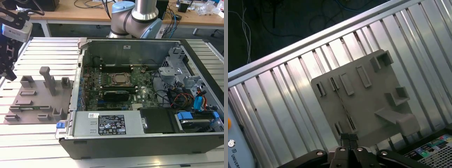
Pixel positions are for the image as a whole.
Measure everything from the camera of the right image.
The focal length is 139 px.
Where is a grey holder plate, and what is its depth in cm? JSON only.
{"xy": [375, 94], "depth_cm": 35.3}
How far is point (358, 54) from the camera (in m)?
0.364
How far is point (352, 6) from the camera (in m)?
1.243
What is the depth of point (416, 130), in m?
0.216
